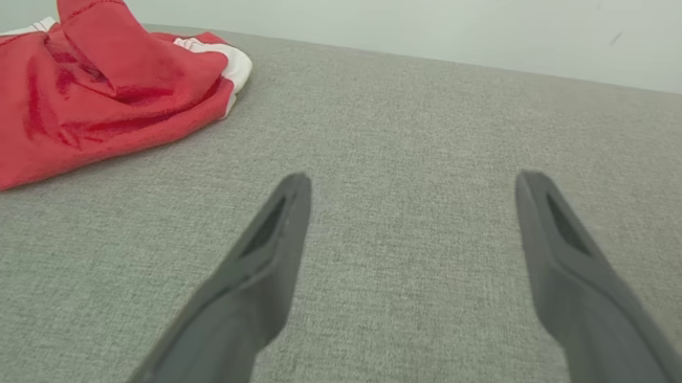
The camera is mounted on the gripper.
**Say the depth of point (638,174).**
29.5 centimeters

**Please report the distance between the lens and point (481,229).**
25.4 centimeters

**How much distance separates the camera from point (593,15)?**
55.9 centimeters

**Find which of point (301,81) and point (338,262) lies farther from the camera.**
point (301,81)

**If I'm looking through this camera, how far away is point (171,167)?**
29.0 centimeters

